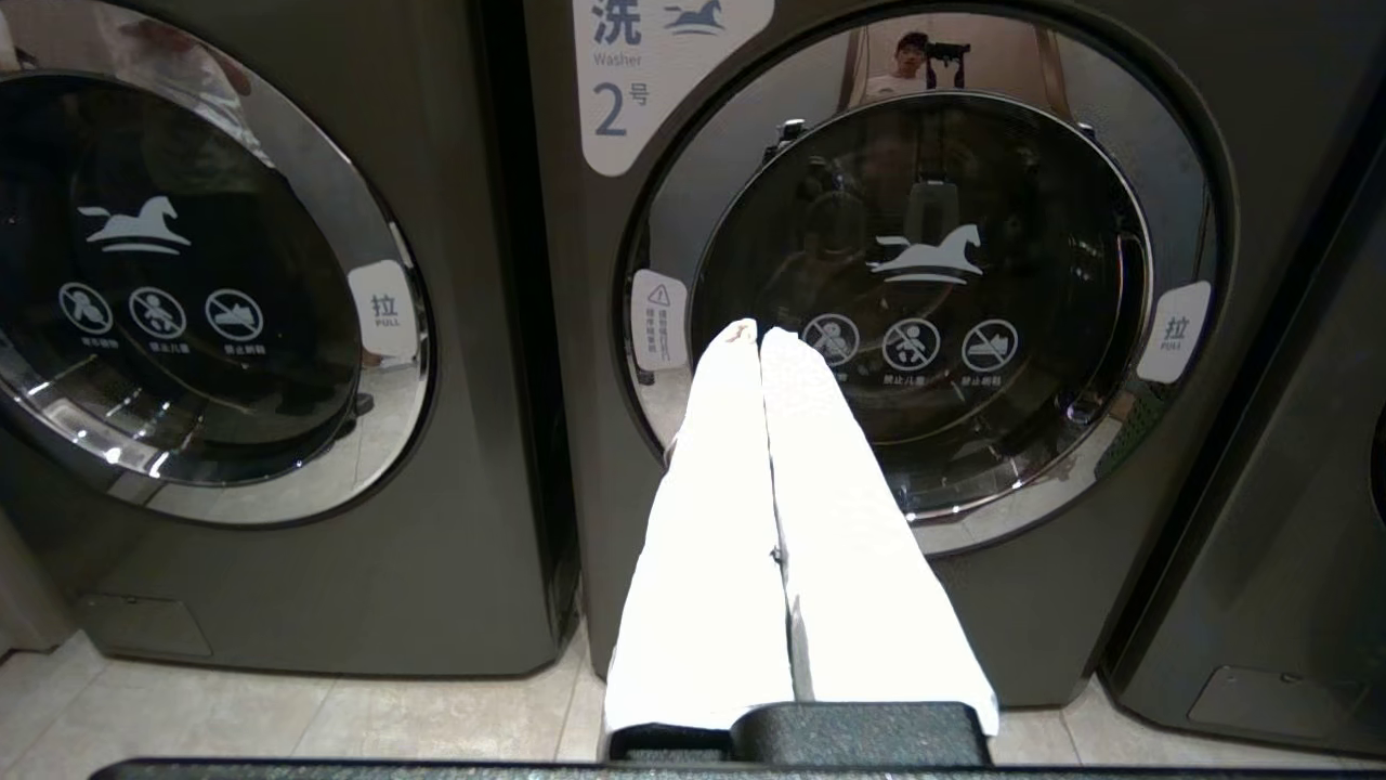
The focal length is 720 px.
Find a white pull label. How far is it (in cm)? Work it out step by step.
Location: (1181, 310)
Opposite edges: (1159, 381), (1190, 284)
Span in pixels = √((1190 − 1159)² + (381 − 284)²) = 102 px
Physical span ≈ 9.2 cm
Depth = focal length × physical span / span in pixels = 720 × 9.2 / 102 = 64.9 cm
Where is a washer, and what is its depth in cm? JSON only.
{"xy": [286, 483], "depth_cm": 77.8}
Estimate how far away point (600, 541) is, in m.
0.82
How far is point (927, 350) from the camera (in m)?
0.66
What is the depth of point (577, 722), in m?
0.93
